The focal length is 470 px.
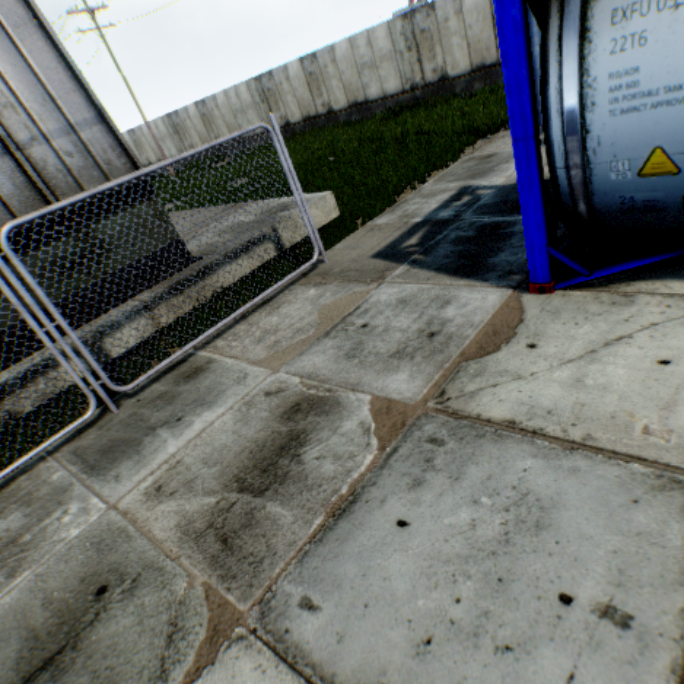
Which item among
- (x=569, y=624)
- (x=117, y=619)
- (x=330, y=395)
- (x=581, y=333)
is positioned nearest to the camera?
(x=569, y=624)

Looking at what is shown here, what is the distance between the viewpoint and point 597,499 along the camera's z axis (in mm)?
2557

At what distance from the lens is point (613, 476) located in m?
2.65

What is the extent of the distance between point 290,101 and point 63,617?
29.1 metres

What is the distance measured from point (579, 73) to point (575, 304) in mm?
1896

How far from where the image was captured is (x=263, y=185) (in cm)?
1547

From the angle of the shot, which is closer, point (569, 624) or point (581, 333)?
point (569, 624)

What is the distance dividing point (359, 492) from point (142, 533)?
1.77 m

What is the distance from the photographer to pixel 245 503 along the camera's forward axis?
11.6 feet

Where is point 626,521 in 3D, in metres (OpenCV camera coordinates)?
(1.55, 0.98, 2.39)

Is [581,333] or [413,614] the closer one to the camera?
[413,614]

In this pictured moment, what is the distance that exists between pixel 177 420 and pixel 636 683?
14.3 feet

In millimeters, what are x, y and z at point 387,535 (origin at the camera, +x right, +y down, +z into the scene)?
(290, 1219, 2858)

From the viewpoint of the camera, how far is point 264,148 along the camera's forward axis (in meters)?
28.0

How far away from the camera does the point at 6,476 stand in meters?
4.88

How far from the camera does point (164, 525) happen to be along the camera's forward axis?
3659mm

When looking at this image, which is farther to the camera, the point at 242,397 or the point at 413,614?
the point at 242,397

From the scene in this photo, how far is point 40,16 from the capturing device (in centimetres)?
721

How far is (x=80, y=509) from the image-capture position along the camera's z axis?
13.8 feet

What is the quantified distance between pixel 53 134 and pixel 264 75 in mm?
24041

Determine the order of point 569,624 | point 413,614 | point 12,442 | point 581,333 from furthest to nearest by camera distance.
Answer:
point 12,442 → point 581,333 → point 413,614 → point 569,624

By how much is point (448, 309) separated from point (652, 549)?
124 inches

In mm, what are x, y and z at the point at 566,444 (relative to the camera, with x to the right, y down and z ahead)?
(1496, 680, 2963)
